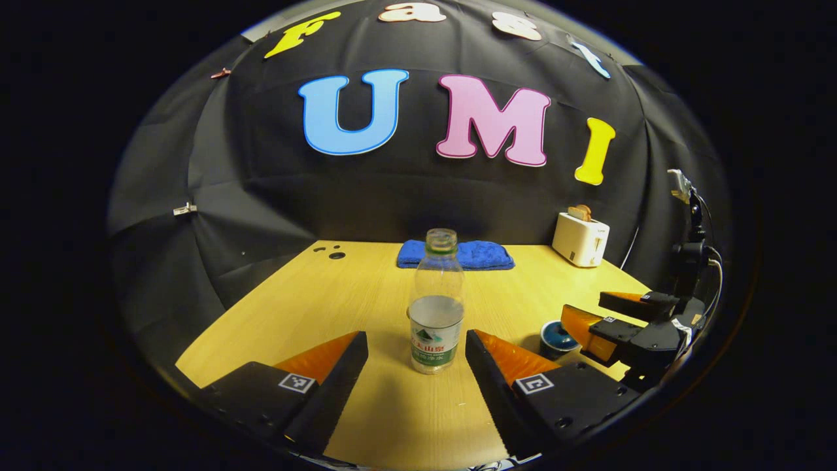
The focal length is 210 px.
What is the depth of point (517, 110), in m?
0.45
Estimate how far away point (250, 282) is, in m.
0.57
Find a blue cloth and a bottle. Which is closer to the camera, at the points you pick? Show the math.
Blue cloth: at (480, 256), depth ≈ 58.0 cm
Bottle: at (437, 308), depth ≈ 19.7 cm
Compare the depths: 19.7 < 58.0
Closer: bottle
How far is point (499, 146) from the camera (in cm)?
51.6
